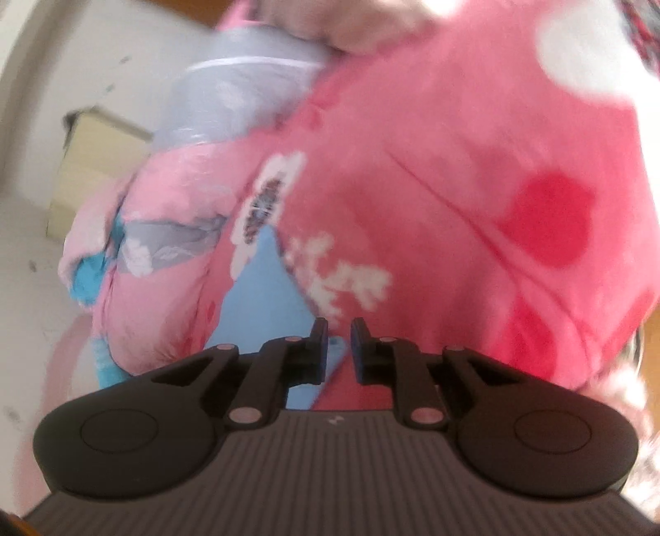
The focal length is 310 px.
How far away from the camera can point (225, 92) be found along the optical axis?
0.48 meters

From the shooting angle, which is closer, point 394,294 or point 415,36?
point 394,294

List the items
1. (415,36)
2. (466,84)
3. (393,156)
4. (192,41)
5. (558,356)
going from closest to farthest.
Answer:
(558,356) < (466,84) < (393,156) < (415,36) < (192,41)

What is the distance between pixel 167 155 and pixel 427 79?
1.708 ft

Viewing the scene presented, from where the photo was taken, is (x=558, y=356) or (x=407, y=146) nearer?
(x=558, y=356)

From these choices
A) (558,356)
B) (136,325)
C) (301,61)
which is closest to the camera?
(558,356)

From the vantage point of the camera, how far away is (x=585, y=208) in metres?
0.11

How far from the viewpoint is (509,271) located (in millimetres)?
127

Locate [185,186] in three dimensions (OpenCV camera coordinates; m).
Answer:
(-0.299, -0.136, 0.548)

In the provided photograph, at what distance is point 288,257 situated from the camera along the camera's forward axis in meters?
0.32

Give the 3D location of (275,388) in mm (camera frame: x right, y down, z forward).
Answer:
(-14, 32, 68)

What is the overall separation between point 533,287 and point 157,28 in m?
2.90

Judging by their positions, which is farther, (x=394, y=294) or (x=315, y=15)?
(x=315, y=15)

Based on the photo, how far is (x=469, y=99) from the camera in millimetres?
186

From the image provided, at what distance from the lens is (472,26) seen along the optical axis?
0.692 ft

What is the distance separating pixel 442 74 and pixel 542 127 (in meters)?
0.13

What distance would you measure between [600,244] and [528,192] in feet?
0.15

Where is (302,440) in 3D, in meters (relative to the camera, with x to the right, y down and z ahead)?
(-0.006, 0.034, 0.050)

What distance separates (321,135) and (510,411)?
16.80 inches

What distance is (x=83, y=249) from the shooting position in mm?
593

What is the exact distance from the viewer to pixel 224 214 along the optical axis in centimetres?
65.2

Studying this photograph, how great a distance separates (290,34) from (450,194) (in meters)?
0.49

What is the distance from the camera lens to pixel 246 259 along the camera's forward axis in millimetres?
494
